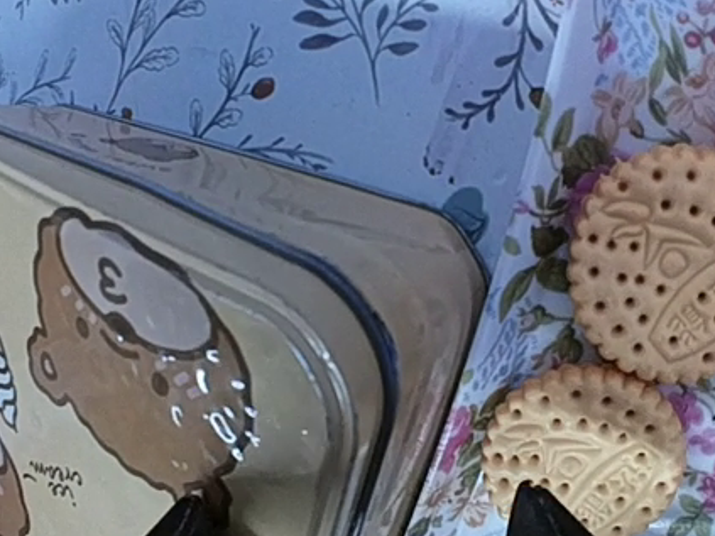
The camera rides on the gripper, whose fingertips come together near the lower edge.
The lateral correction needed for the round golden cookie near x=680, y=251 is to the right.
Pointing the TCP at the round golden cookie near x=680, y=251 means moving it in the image up.
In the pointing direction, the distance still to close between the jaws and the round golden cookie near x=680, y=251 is 1 inch.
